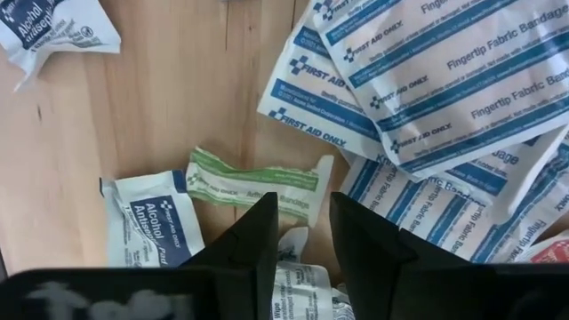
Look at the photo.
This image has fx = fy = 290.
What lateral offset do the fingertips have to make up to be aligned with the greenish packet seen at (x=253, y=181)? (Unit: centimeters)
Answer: Left: 2.2 centimeters
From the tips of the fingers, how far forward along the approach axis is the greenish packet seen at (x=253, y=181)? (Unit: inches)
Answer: 0.4 inches
